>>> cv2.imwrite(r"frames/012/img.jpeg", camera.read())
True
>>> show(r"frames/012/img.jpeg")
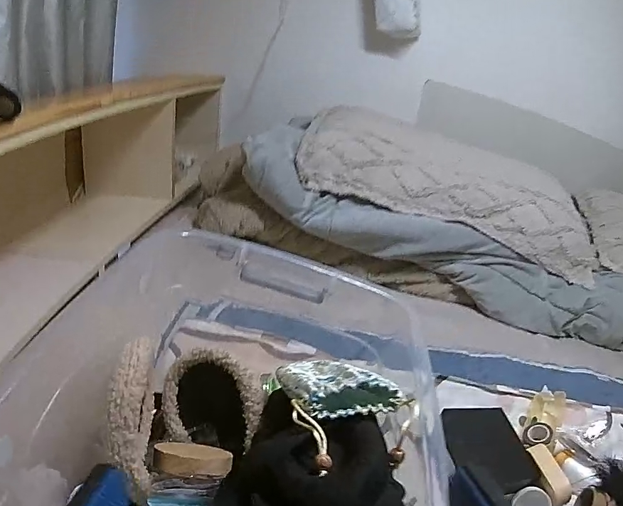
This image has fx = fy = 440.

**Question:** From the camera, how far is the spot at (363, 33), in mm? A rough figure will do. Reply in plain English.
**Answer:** 1111 millimetres, roughly.

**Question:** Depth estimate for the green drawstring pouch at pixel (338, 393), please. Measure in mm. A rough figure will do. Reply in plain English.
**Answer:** It's 302 millimetres away.

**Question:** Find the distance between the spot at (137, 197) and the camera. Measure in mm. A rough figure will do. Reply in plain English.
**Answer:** It's about 1003 millimetres away.

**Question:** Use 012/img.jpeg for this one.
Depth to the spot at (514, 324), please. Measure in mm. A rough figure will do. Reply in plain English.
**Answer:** I'd estimate 817 millimetres.

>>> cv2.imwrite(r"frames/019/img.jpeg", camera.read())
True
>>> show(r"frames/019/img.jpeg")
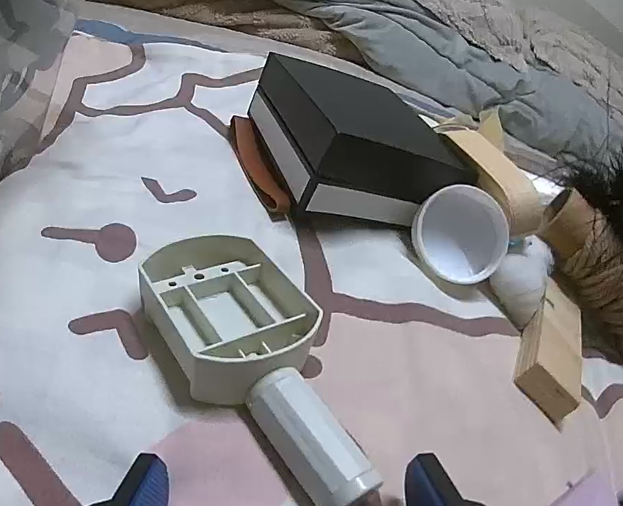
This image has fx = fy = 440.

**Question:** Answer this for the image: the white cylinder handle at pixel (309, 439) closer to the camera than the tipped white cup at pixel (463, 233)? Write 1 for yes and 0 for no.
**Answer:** 1

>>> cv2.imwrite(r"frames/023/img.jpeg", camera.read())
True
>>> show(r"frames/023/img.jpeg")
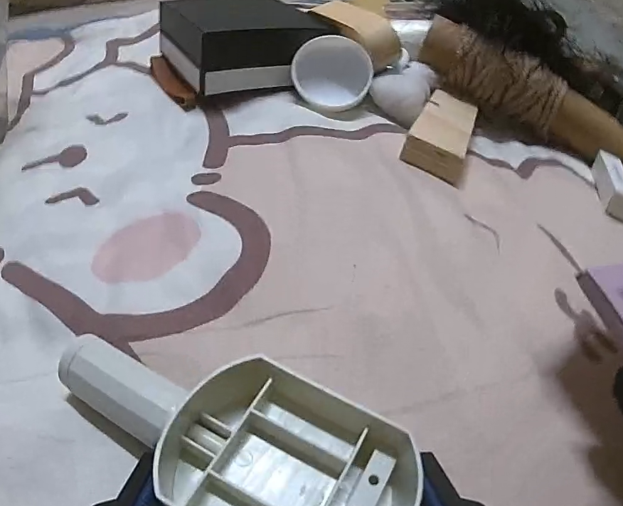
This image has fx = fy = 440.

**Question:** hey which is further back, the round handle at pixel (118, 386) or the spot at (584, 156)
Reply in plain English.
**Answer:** Farther: the spot at (584, 156)

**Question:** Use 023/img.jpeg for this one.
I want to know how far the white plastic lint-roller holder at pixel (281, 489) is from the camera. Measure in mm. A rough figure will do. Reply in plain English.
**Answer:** Roughly 94 millimetres from the viewpoint.

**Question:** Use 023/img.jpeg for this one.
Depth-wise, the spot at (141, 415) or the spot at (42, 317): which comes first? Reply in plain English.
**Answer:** Looks like the spot at (141, 415).

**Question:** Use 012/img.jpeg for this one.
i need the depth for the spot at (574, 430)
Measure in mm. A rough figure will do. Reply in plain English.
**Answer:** The camera is 505 millimetres from the spot at (574, 430).

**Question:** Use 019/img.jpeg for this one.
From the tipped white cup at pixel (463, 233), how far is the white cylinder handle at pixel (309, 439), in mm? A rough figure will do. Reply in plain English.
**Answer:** The distance is about 143 millimetres.

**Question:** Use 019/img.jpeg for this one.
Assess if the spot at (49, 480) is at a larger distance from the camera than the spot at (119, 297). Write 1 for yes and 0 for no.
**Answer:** 0

